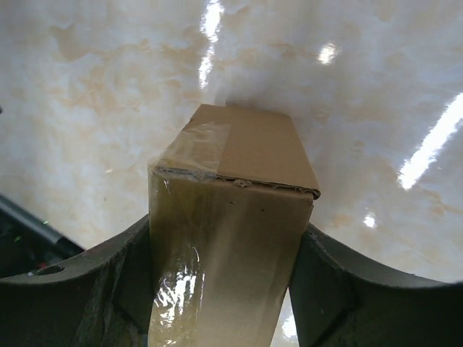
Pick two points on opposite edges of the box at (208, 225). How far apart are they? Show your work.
Physical size ≈ 5.9 cm
Opposite edges: (150, 225), (306, 225)
Size in pixels = 306 − 150 = 156 px
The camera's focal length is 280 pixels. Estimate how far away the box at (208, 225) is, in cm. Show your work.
Depth = focal length × physical size / size in pixels = 280 × 5.9 / 156 = 10.6 cm
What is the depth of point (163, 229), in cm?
10.8
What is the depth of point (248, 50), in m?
0.18
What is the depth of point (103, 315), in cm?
7.5
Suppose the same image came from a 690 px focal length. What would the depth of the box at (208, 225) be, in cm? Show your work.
Depth = focal length × physical size / size in pixels = 690 × 5.9 / 156 = 26.1 cm
